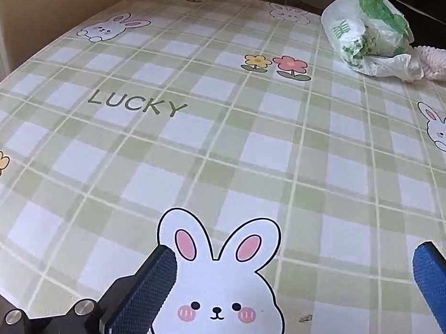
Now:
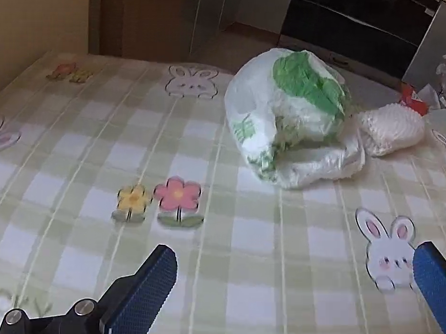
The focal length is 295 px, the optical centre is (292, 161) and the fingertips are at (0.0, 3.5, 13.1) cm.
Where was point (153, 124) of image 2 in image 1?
[265, 29]
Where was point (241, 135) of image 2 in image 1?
[339, 32]
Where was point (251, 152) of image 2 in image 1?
[347, 42]
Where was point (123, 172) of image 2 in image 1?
[247, 47]
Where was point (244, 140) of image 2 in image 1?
[342, 35]
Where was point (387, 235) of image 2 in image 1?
[441, 122]
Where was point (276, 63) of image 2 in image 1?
out of view
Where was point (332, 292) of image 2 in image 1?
[403, 135]
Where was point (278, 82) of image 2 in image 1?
[363, 9]
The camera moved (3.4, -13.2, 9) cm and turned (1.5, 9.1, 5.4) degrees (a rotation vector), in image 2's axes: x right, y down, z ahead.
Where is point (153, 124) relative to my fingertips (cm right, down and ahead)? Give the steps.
In image 1: (265, 29)
Lens distortion: too large to triangulate
Estimated depth ≈ 29.5 cm
Right of the camera ≈ -15.3 cm
Down from the camera ≈ -4.0 cm
Offset = (right, down, depth) - fingertips = (-15.3, -4.0, 29.5) - (0.0, 3.5, 13.1) = (-15.3, -7.5, 16.4) cm
If I closed now, would that point be between the fingertips? no
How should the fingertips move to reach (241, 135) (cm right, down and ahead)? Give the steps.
In image 1: (339, 32)
Lens distortion: too large to triangulate
Estimated depth ≈ 26.3 cm
Right of the camera = (x - centre x) * depth / focal length = (241 - 292) * 26.3 / 295 = -4.5 cm
Down from the camera = (y - centre y) * depth / focal length = (135 - 161) * 26.3 / 295 = -2.3 cm
Offset = (right, down, depth) - fingertips = (-4.5, -2.3, 26.3) - (0.0, 3.5, 13.1) = (-4.5, -5.8, 13.2) cm
If I closed now, would that point be between the fingertips? no
